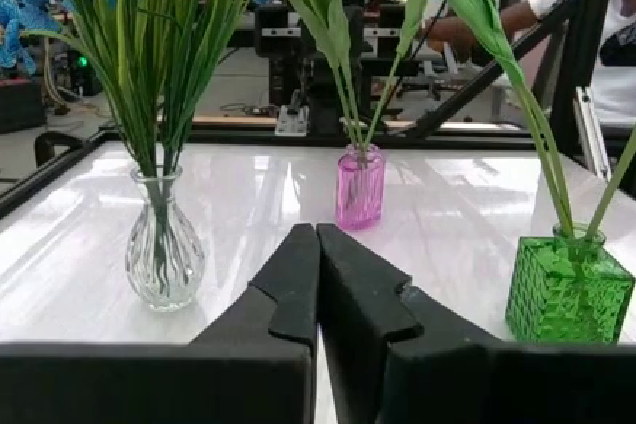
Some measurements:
**If y increases upward from the bottom of the image, is the y of the pink vase near (360, 184) minus the y of the green vase near (574, 284) negative or positive?**
Positive

**Were this image turned on its side counterclockwise, would the green vase near (574, 284) be shown below or above the pink vase near (360, 184)?**
Above

**If the screen darkens row by row starting at the bottom, which of the green vase near (574, 284) or the pink vase near (360, 184) goes dark first?**
The green vase

**Project the centers of the green vase near (574, 284) and the pink vase near (360, 184) onto the image's horizontal axis. Which end of the resulting interval, right or left, comes from the pink vase near (360, 184)?**
Left

**If an ultrasonic sensor beside the lens pinged both, which echo would return first: the pink vase near (360, 184) or the green vase near (574, 284)?**
The green vase

